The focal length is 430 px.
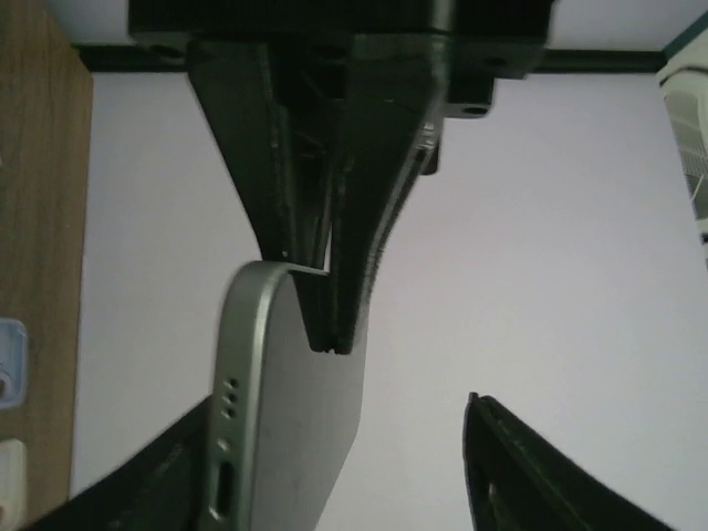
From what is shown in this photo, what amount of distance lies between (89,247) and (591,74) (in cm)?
84.5

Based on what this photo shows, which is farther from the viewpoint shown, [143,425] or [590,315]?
[590,315]

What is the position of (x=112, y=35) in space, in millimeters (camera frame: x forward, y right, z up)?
(619, -347, 333)

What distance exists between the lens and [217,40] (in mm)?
90

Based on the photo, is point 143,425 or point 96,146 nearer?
point 143,425

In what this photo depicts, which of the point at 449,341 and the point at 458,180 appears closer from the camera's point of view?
the point at 449,341

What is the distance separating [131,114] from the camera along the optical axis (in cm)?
63.8

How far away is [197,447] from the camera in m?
0.071

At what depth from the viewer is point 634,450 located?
59.3 centimetres

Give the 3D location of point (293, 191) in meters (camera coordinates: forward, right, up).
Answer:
(0.103, -0.014, 0.018)

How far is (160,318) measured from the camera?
1.881 ft

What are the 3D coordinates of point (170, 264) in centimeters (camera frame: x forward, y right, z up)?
(59.2, -24.9, 0.1)

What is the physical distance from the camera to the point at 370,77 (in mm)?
86

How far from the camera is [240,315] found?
71 mm

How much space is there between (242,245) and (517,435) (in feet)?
1.869

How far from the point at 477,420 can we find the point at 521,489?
2.1cm

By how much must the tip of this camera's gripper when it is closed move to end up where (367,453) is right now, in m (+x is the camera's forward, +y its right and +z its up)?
(0.462, 0.019, -0.209)

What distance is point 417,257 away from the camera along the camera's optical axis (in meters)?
0.627

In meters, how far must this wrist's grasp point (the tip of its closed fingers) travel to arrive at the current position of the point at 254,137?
0.067

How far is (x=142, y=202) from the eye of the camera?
60.8cm

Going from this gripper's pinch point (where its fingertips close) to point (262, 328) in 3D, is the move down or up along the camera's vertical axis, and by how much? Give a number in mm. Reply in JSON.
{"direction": "up", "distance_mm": 24}

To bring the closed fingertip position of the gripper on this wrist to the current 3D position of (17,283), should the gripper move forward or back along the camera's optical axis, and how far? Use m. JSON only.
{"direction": "forward", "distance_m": 0.315}

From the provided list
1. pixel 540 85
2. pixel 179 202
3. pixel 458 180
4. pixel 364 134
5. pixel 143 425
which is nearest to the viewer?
pixel 364 134

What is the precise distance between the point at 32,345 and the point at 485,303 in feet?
1.795

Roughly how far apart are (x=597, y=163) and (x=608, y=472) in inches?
18.35

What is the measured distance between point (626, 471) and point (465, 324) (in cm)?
29.5

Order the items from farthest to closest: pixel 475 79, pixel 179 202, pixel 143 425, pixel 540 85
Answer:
pixel 540 85
pixel 179 202
pixel 143 425
pixel 475 79
